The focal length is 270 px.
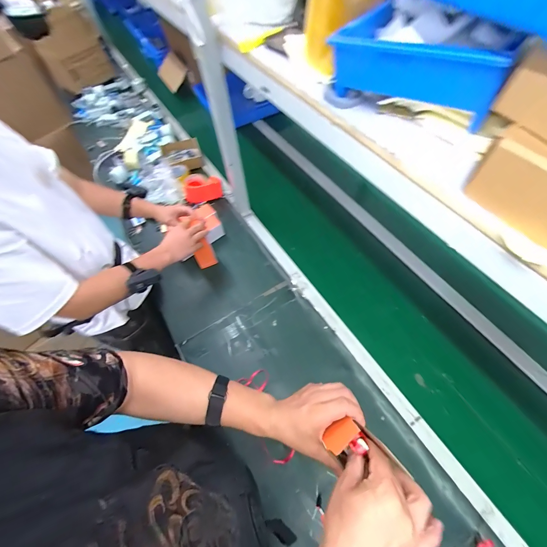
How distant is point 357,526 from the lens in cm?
27.8

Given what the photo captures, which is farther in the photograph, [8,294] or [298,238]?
[298,238]

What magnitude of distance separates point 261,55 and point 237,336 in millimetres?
683

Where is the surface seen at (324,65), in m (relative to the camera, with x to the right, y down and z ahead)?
(0.087, -0.355, 0.464)

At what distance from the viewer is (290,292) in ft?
2.853

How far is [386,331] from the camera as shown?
0.887m

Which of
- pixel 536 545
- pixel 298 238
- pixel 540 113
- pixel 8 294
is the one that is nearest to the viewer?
pixel 540 113

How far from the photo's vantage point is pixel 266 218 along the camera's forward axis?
107.1 centimetres

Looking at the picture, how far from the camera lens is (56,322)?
2.313 feet

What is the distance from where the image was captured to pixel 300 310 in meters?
0.837

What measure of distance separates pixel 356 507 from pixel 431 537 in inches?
4.05

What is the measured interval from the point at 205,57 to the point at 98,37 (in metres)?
1.868

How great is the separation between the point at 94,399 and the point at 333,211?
2.908ft

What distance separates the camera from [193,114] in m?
1.290

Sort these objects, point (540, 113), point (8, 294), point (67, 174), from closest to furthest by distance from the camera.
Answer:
point (540, 113)
point (8, 294)
point (67, 174)

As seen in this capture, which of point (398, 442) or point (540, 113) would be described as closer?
point (540, 113)

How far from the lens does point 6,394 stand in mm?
218

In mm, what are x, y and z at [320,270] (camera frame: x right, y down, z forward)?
(183, -11, 1061)

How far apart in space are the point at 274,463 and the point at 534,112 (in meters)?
0.754

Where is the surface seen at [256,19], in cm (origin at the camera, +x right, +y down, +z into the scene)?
(-4.0, -58.1, 61.9)

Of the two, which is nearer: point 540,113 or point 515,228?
point 540,113

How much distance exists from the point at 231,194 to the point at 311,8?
74.3 cm

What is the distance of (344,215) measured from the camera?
0.979 metres
